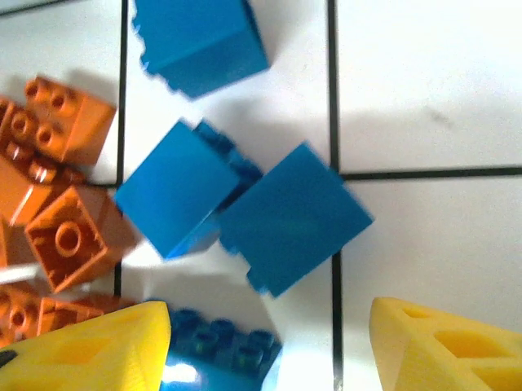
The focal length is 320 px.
**Question:** What width must the gripper clear to close on the long blue plastic brick at column 194, row 173? (Unit: centimetres) Number only.
**Answer:** 3.2

**Question:** I need the length of the long blue plastic brick at column 194, row 173. (Unit: centimetres) Number only.
**Answer:** 4.7

**Question:** Distance from the blue lego at column 204, row 44 to the long blue plastic brick at column 194, row 173? (Unit: centimetres) Number only.
**Answer:** 4.5

